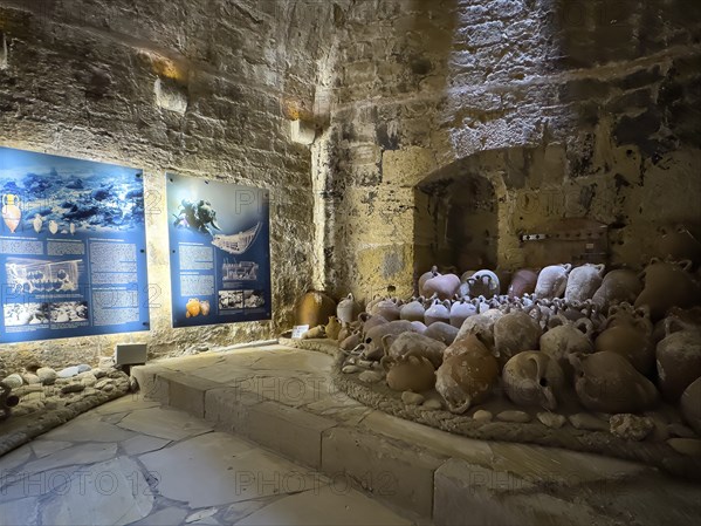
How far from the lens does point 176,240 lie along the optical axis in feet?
12.3

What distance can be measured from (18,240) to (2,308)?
0.54 metres

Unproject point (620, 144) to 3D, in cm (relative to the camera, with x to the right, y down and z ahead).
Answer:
(254, -111, 348)

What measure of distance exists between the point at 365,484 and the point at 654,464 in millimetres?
1201

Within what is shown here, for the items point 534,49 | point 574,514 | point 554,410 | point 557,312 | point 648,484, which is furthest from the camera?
point 534,49

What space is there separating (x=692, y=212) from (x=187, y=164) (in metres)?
4.73

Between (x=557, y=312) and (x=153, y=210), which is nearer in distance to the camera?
(x=557, y=312)

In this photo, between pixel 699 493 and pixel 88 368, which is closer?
pixel 699 493

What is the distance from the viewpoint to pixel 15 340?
2.94 meters

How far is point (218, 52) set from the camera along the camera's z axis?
13.4 ft

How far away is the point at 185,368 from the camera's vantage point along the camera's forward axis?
126 inches

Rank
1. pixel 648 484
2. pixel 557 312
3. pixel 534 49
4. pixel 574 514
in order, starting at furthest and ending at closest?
pixel 534 49 → pixel 557 312 → pixel 648 484 → pixel 574 514

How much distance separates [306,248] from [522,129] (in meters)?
2.85

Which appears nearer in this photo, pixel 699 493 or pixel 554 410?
pixel 699 493

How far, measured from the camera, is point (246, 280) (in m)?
4.27

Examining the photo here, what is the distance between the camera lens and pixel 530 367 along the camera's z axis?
1928mm

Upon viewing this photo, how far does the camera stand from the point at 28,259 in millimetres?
2957

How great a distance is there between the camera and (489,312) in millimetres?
2642

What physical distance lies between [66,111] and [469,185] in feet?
14.5

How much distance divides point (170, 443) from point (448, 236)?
4018 millimetres

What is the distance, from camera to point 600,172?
11.7 feet

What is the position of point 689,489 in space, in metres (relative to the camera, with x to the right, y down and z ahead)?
(1.27, 0.85, 1.39)

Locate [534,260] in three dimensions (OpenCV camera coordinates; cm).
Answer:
(196, -3, 396)
